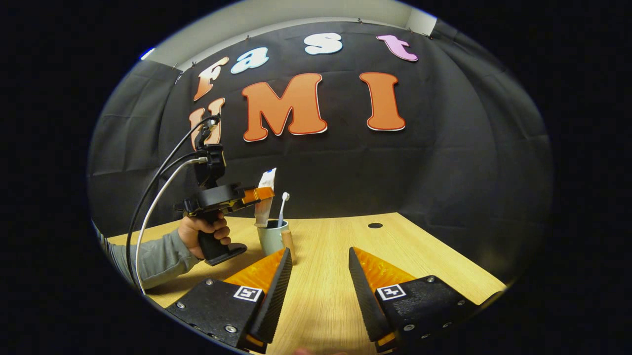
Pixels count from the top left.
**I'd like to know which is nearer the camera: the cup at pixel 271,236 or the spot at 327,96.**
cup at pixel 271,236

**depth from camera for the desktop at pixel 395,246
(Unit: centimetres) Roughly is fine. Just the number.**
37

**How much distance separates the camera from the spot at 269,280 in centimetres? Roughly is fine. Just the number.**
9

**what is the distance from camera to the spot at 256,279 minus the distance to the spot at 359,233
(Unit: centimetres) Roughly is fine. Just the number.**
-41

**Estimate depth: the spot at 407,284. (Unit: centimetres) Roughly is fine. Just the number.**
6

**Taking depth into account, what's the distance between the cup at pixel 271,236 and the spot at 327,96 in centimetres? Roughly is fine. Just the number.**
58

